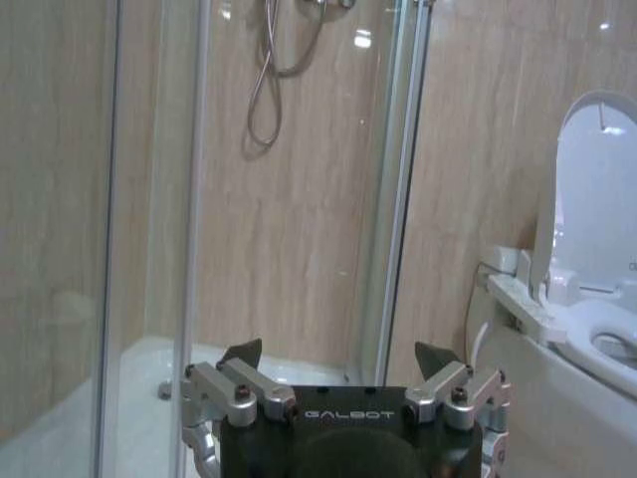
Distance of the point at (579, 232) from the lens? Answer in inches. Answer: 37.4 inches
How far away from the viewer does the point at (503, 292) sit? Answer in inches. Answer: 36.9 inches
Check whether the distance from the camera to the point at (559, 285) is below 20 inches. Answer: no
